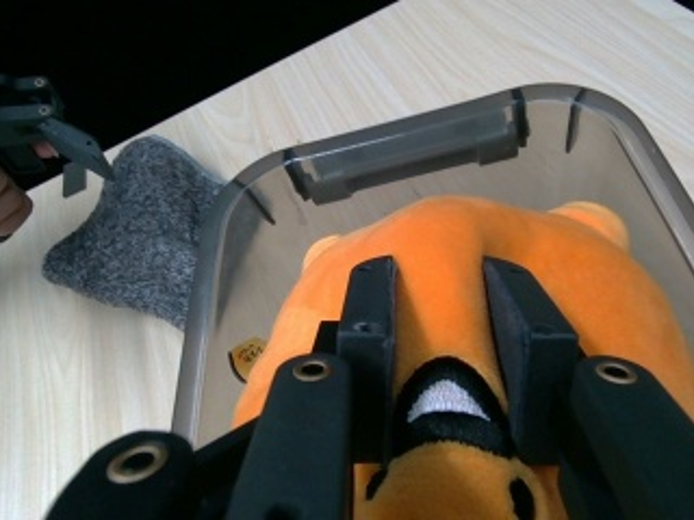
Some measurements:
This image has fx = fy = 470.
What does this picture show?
It shows a black gripper reaching around an orange stuffed toy in a see-through plastic container on a pale table.
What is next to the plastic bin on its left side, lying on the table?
A fuzzy grey cloth
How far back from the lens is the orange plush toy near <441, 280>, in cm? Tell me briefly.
Maybe 9.5cm.
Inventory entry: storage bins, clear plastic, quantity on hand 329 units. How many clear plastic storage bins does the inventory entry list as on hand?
The entry lists 329 units on hand.
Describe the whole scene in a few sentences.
A black gripper is closing on an orange plush toy that sits in a clear, smoky plastic bin on a light wood-grain table. A fuzzy grey cloth lies beside the bin. At the left edge, part of another dark gripper-like device and some fingers can be seen near the cloth.
